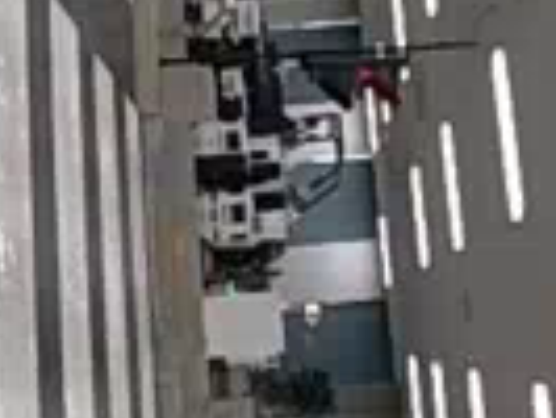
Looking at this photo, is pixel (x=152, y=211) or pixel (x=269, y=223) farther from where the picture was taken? Pixel (x=269, y=223)
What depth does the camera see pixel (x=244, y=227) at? About 9.38 m
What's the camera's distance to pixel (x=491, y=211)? About 7.32 m
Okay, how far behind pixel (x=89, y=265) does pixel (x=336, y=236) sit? About 9.17 m
